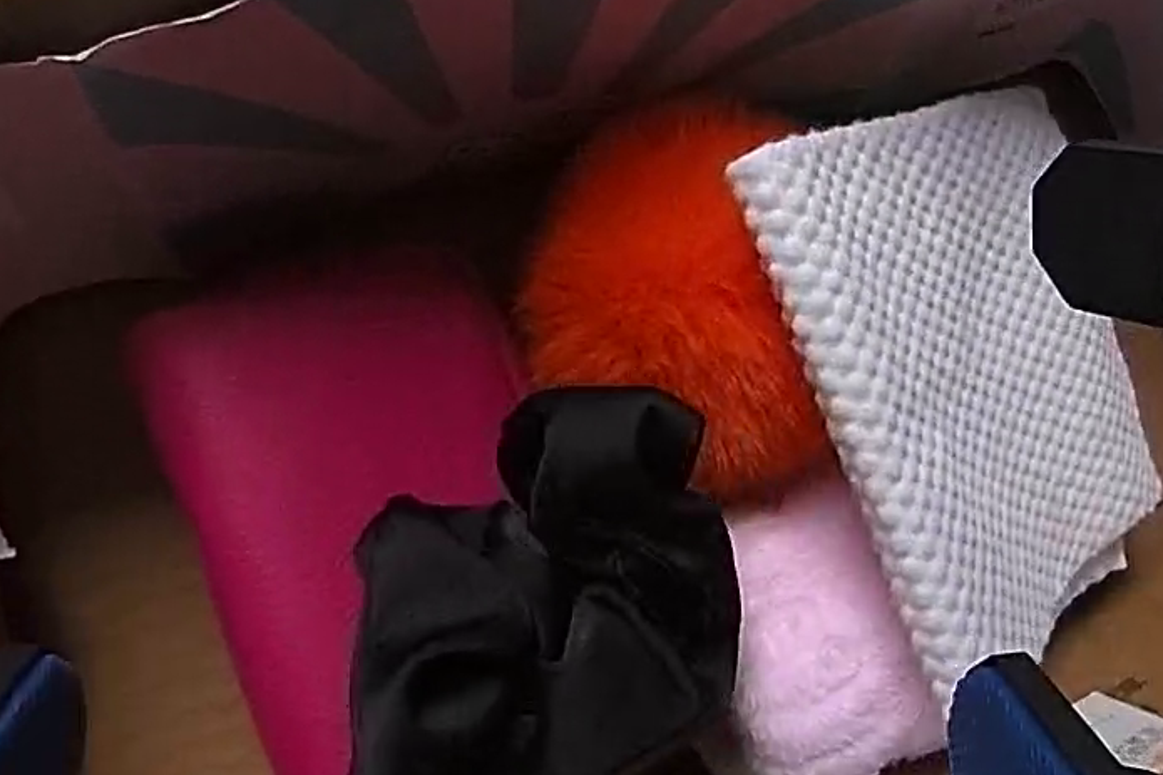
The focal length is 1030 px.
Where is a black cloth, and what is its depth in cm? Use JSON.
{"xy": [543, 641], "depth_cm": 13.3}
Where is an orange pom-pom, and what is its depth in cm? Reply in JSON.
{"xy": [646, 287], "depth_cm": 16.3}
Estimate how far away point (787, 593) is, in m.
0.163
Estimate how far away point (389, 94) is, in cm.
17.2
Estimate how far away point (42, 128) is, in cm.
14.3
